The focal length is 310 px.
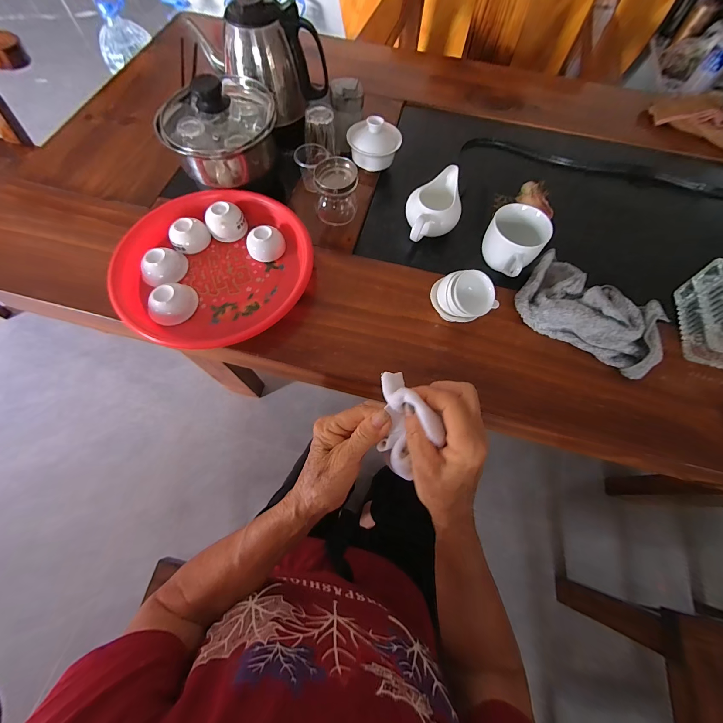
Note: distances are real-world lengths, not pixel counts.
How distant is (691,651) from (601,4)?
1.658 metres

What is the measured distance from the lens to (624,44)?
1.114 m

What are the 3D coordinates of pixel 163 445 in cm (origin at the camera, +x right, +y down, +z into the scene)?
(-65.1, 27.8, 102.8)

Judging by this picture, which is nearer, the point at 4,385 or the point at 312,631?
the point at 312,631

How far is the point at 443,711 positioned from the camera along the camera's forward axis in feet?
0.780

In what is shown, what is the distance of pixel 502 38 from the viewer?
3.460ft

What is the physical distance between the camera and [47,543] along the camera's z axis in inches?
36.30

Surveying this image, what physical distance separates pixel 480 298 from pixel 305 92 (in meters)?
0.486

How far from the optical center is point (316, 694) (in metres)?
0.213

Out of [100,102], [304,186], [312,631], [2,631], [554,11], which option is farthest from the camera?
[554,11]

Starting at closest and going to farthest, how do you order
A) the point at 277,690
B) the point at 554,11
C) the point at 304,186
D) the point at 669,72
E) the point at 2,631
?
the point at 277,690, the point at 304,186, the point at 2,631, the point at 669,72, the point at 554,11

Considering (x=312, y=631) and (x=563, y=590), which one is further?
(x=563, y=590)

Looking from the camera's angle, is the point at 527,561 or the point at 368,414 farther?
the point at 527,561

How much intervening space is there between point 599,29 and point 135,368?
191.2 cm

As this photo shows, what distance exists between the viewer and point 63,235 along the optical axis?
1.496 feet

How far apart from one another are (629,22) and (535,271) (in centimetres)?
140.3

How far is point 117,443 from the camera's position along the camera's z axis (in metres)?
1.033

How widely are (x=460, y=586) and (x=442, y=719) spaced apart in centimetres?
8.7

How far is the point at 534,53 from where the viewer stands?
3.869 feet

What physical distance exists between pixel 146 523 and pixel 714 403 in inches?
51.31

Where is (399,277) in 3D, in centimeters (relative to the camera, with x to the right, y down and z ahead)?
(5.5, -11.9, 44.6)

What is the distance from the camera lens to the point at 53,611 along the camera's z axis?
0.853 m

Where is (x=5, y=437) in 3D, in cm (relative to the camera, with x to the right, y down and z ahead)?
(-117.2, 24.9, 102.8)
